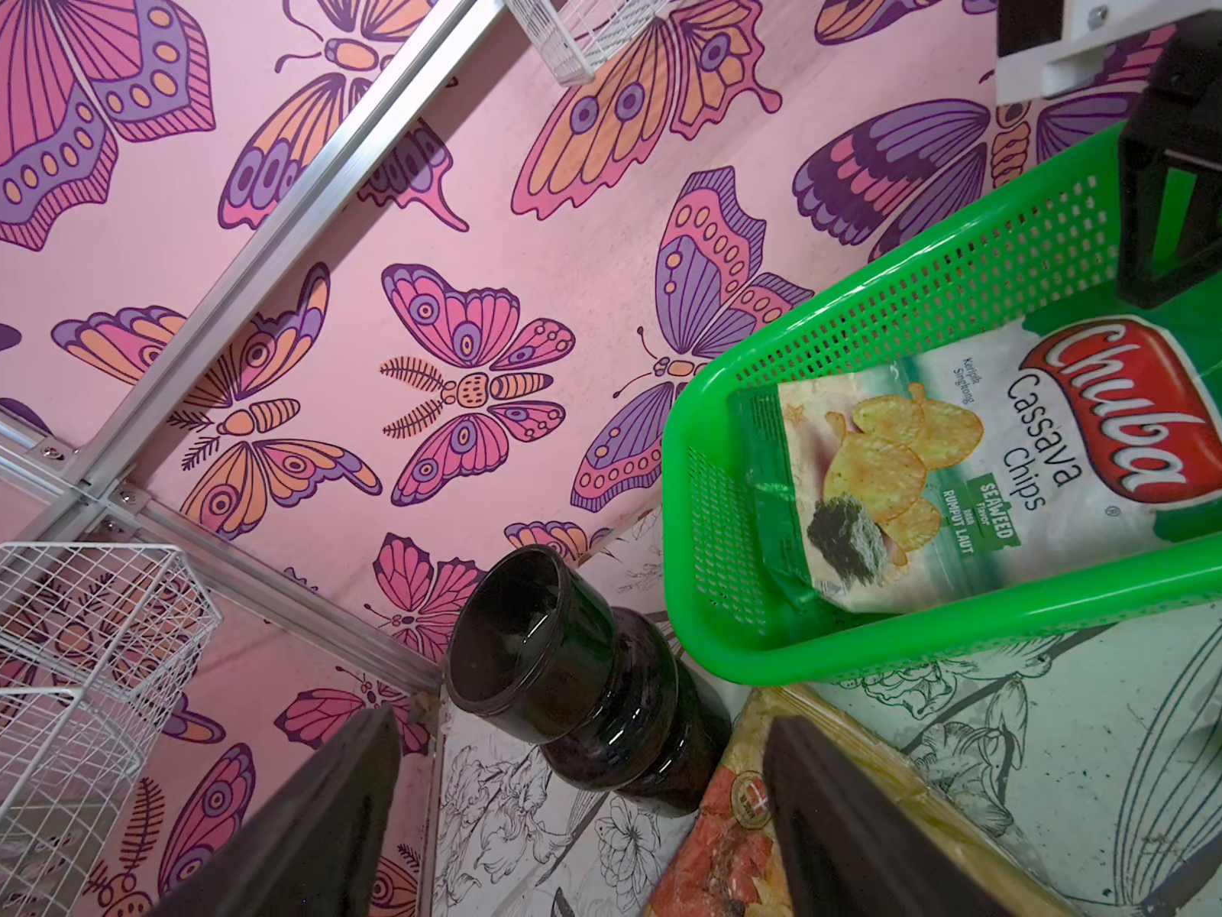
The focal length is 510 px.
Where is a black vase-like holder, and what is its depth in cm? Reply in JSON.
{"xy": [563, 666], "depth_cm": 25.7}
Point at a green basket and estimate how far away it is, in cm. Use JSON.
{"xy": [1026, 246], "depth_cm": 32.4}
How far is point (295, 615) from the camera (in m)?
0.561
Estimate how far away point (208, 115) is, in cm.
36.8
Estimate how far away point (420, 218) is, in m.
0.416
